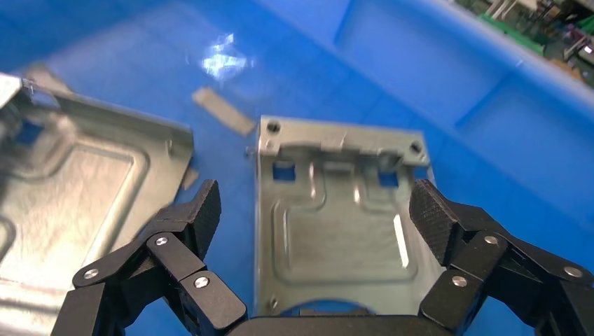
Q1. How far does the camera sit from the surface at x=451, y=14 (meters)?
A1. 0.260

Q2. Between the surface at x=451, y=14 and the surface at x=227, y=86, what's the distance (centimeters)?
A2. 20.6

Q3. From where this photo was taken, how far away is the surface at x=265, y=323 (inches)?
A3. 2.6

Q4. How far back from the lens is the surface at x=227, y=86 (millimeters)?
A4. 280

